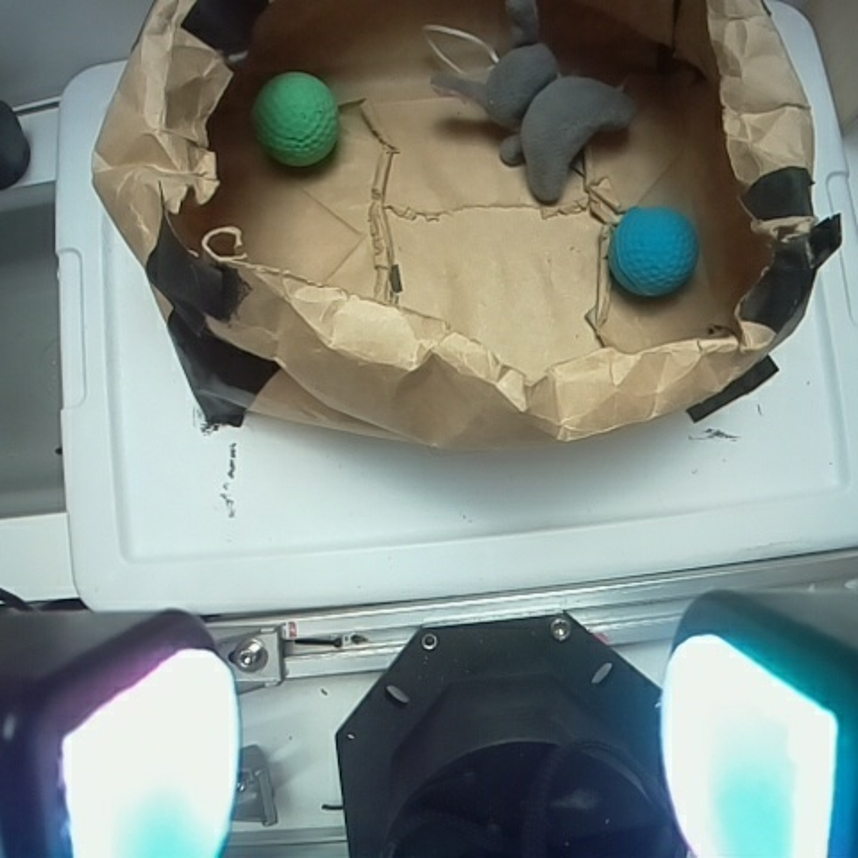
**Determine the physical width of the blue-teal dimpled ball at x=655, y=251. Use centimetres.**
4.0 centimeters.

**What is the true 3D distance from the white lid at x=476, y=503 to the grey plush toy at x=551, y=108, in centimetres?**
18.4 centimeters.

